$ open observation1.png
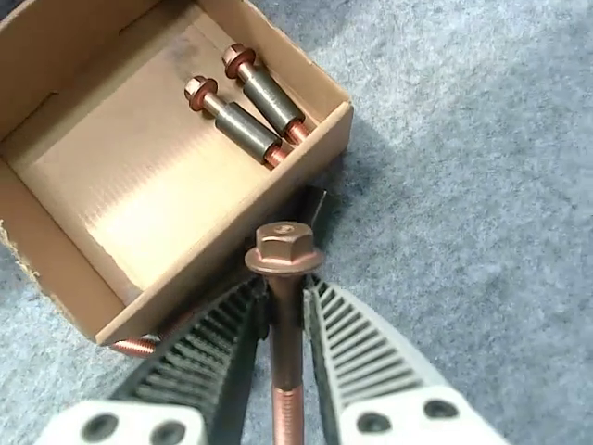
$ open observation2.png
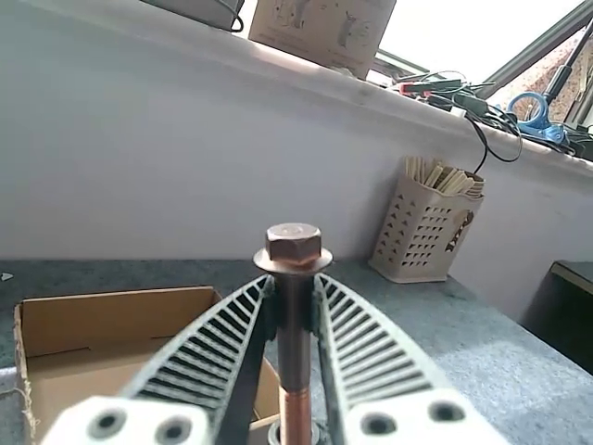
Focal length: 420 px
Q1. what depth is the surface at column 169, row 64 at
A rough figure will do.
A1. Depth: 402 millimeters.

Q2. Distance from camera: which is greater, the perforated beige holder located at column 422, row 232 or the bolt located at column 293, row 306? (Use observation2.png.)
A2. The perforated beige holder is deeper.

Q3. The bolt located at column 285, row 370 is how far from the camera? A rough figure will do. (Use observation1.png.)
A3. It's roughly 129 millimeters from the lens.

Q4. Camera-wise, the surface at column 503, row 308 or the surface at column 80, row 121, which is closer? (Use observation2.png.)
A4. It looks like the surface at column 80, row 121 is nearer.

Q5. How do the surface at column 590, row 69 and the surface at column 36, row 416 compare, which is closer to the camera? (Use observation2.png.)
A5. It looks like the surface at column 36, row 416 is nearer.

